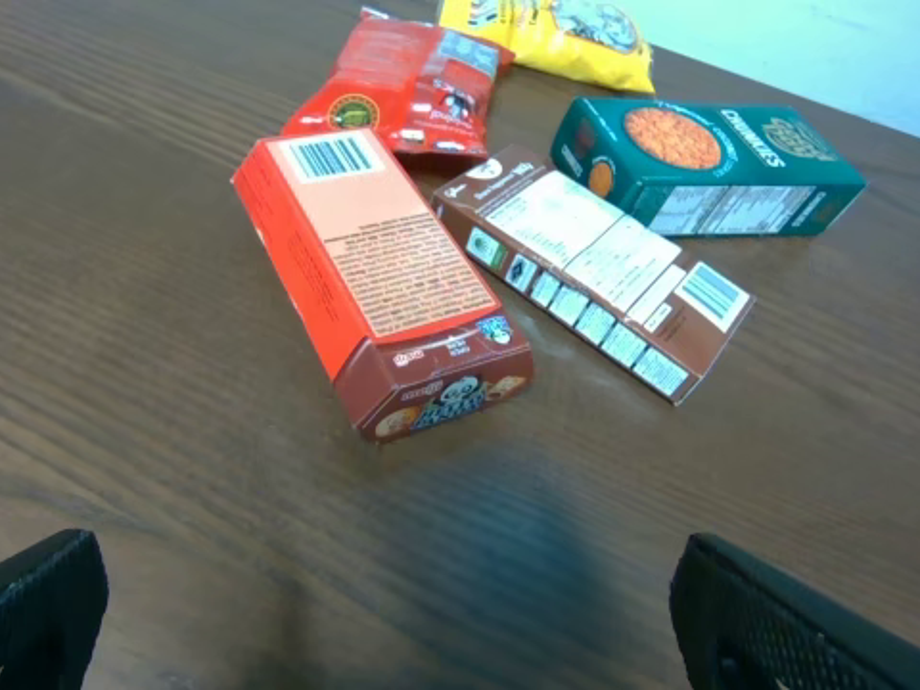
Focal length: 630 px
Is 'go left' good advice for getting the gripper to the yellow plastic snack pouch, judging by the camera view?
no
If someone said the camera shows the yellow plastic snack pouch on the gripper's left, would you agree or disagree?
disagree
